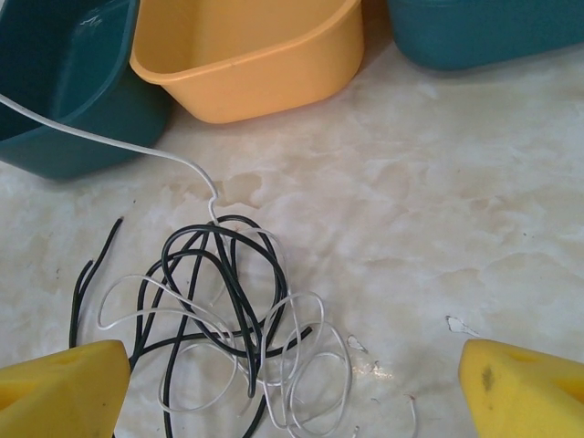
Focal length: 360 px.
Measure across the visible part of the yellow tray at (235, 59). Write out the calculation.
Real span ≈ 15.2 cm
Opposite edges: (130, 61), (360, 61)
Apparent span = 360 − 130 = 230 px
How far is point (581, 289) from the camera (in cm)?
16.7
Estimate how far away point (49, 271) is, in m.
0.28
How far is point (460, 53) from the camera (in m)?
0.21
